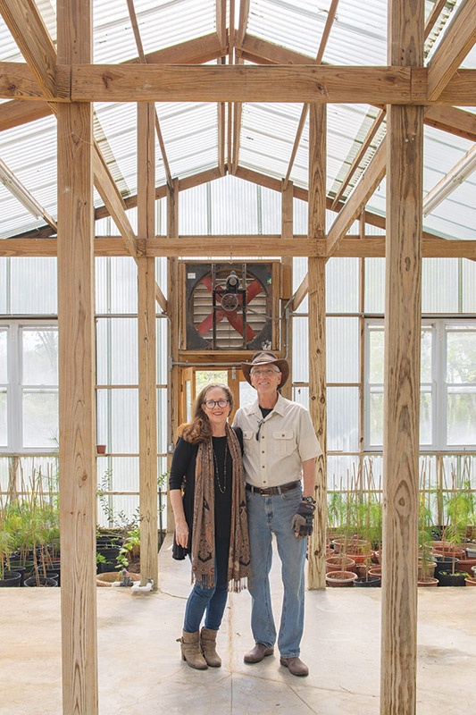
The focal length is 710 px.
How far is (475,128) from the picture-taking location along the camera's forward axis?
6.43m

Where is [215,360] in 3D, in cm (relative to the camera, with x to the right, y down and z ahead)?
(-30, 4, 956)

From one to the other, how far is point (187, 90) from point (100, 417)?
7076 mm

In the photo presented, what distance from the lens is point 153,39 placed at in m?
6.73

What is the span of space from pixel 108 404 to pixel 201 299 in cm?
190

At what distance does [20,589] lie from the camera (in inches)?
215

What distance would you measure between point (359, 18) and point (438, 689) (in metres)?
4.93

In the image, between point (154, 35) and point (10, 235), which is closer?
point (154, 35)

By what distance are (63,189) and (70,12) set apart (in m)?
0.77

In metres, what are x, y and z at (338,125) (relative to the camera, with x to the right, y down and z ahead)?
(1.09, -2.51, 7.70)

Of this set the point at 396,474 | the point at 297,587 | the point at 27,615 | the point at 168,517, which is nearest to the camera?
the point at 396,474

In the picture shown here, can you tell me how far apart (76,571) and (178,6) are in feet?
17.0

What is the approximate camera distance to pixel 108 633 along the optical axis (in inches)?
173

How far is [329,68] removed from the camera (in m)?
3.05

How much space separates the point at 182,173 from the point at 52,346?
2984 millimetres

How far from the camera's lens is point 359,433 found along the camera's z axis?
9602 millimetres

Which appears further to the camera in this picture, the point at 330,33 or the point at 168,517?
the point at 168,517

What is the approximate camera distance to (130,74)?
3.00 metres

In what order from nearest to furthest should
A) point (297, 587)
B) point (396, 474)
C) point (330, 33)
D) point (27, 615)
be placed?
1. point (396, 474)
2. point (297, 587)
3. point (27, 615)
4. point (330, 33)

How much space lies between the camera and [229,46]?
7.22 m

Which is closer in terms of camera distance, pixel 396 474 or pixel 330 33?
pixel 396 474

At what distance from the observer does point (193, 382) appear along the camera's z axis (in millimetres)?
9539

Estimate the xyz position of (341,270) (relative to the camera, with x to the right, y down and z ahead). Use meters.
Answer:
(1.43, -1.20, 9.82)
